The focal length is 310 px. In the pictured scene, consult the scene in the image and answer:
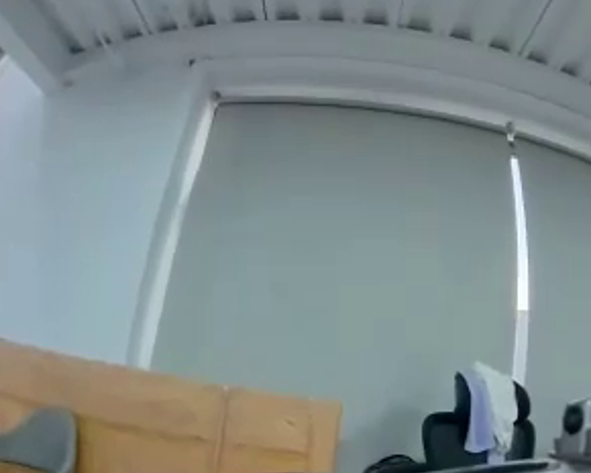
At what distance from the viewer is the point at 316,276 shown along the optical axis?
1377mm

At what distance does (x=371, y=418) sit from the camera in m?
1.112

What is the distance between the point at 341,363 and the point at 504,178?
1.373m

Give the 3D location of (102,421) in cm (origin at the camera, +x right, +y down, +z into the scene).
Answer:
(-75.2, 67.6, 90.9)

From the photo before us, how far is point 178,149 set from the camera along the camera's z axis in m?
1.502

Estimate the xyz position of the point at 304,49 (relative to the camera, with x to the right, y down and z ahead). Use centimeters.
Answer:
(5.7, -104.7, 168.2)

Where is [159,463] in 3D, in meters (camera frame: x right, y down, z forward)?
(-0.496, 0.799, 0.845)

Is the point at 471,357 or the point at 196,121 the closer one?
the point at 471,357

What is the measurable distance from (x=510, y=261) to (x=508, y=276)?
0.080 m

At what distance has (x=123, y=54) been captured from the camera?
5.795 ft

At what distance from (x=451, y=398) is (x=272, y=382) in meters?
0.799

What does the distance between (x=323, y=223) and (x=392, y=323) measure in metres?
0.564

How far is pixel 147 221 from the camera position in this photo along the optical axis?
132.2 centimetres

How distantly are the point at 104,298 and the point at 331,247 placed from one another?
1039mm

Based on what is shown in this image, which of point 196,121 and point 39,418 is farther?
point 196,121

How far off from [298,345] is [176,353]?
555mm

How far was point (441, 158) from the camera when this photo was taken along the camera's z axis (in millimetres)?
1647

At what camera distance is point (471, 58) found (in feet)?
5.157

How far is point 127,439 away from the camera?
0.881 meters

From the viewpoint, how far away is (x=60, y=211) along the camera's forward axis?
139.7cm

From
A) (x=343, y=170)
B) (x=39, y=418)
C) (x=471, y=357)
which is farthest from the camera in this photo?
(x=343, y=170)

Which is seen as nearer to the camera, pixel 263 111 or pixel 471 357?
pixel 471 357

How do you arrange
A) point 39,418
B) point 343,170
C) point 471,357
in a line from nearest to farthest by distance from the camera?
point 39,418, point 471,357, point 343,170
